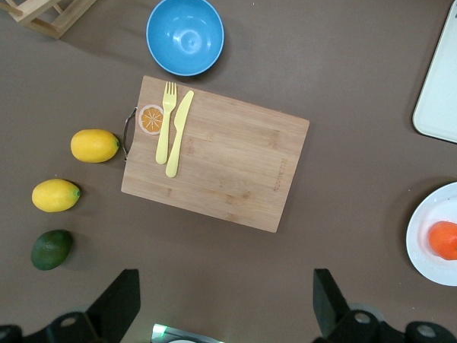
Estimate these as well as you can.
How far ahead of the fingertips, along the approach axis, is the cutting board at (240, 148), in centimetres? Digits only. 42.0
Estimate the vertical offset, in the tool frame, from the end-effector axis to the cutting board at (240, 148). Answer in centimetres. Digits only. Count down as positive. -5.5
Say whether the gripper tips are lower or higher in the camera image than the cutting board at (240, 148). lower
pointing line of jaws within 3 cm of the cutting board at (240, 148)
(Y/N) N
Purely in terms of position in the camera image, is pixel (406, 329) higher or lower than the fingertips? lower
